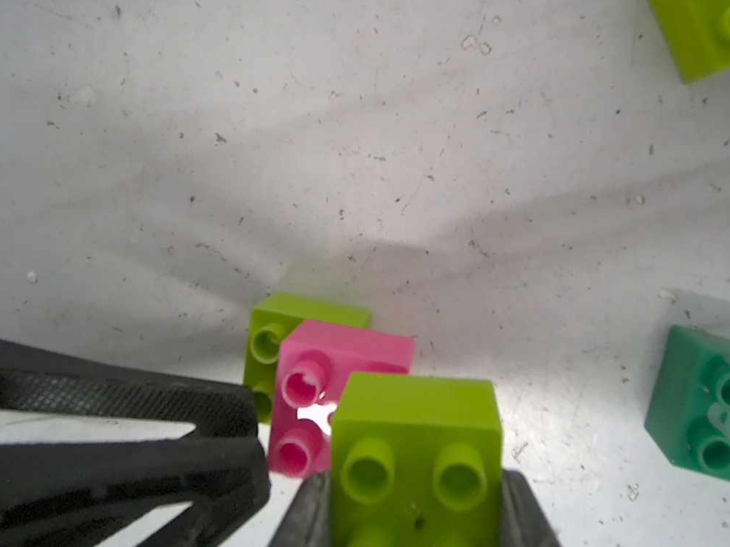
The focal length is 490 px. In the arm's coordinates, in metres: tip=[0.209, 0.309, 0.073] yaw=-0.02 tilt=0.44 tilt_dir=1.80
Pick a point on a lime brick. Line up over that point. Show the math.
Lime brick: at (417, 431)
Where the gripper would land: (423, 499)
Offset right in the image ≈ 0.000 m
Offset up in the image ≈ 0.015 m
Image right, in the arm's axes = (cos(yaw), sin(yaw)) = (cos(-0.02), sin(-0.02)) = (1.000, -0.020)
Image up, in the arm's axes = (-sin(yaw), cos(yaw)) = (0.020, 1.000)
Move = offset right × image right + offset up × image up = 0.000 × (1.000, -0.020) + 0.015 × (0.020, 1.000) = (0.000, 0.015) m
New position = tip + move = (0.209, 0.309) + (0.000, 0.015) = (0.209, 0.324) m
Distance to move = √(0.000² + 0.015²) = 0.015 m
Lined up to begin with (within 0.02 m)? 0.015 < 0.02, so yes
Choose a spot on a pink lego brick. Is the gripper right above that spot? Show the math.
Pink lego brick: at (326, 352)
Where the gripper would land: (423, 499)
Offset right in the image ≈ -0.025 m
Offset up in the image ≈ 0.019 m
Image right, in the arm's axes = (cos(yaw), sin(yaw)) = (cos(-0.02), sin(-0.02)) = (1.000, -0.020)
Image up, in the arm's axes = (-sin(yaw), cos(yaw)) = (0.020, 1.000)
Move = offset right × image right + offset up × image up = -0.025 × (1.000, -0.020) + 0.019 × (0.020, 1.000) = (-0.025, 0.019) m
New position = tip + move = (0.209, 0.309) + (-0.025, 0.019) = (0.184, 0.328) m
Distance to move = √((-0.025)² + 0.019²) = 0.031 m
Lined up (within 0.02 m)? 0.031 ≥ 0.02, so no
